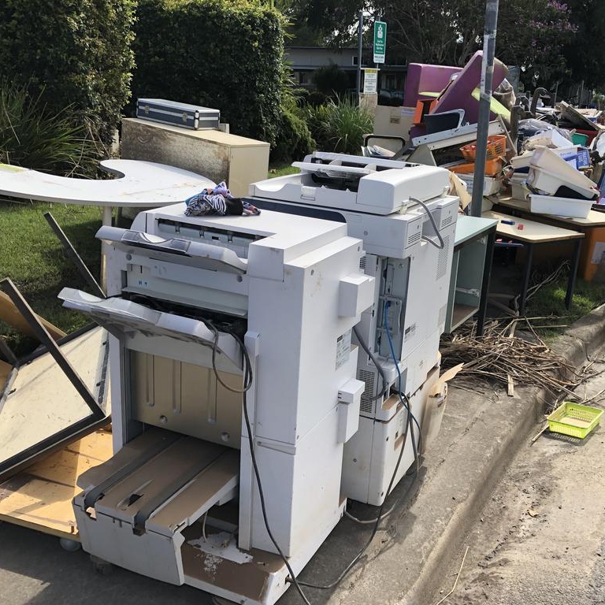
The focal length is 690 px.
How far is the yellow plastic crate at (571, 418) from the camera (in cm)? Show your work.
Edge pixels: (549, 414), (597, 425)
True span ≈ 32.6 cm
Span in pixels = √((597 − 549)² + (425 − 414)²) = 49 px
Depth = focal length × true span / span in pixels = 690 × 32.6 / 49 = 459.1 cm
